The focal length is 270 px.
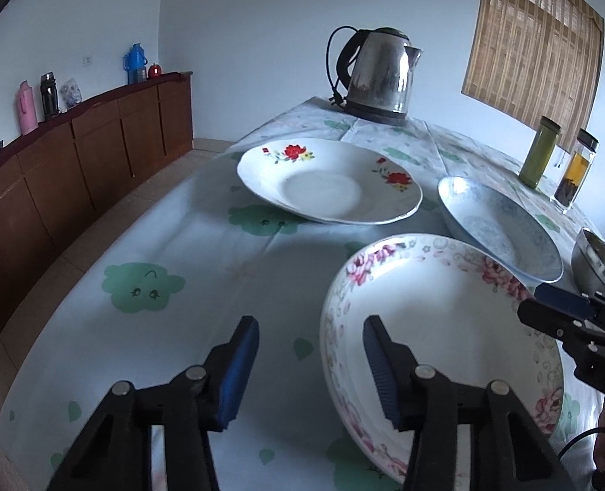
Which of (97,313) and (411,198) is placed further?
(411,198)

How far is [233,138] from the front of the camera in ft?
6.986

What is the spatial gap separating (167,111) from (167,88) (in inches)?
7.81

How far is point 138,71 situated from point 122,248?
2.313 meters

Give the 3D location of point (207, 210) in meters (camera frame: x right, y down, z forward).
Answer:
(-0.085, -0.032, 0.225)

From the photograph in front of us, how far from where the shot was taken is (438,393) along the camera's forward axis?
6.1 cm

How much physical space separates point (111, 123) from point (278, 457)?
1.941 meters

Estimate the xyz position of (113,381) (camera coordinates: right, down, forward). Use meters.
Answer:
(-0.107, 0.074, 0.104)

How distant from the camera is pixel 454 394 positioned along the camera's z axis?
0.059m

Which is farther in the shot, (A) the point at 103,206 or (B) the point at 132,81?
(B) the point at 132,81

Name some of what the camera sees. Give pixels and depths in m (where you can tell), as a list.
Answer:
- blue-patterned plate (499, 224): 0.263 m
- steel bowl (602, 267)
- green bottle (540, 153)
- wooden sideboard (81, 155)
- red-flowered plate (331, 181): 0.281 m
- steel kettle (378, 78): 0.501 m

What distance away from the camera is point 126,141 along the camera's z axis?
145.3cm

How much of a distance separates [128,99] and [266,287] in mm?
1940

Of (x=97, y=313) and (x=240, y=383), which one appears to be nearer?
(x=240, y=383)

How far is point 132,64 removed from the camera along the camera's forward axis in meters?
1.447

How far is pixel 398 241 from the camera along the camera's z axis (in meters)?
0.172

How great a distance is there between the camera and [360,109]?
1.810 feet

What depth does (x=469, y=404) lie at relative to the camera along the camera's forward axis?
5.8 centimetres
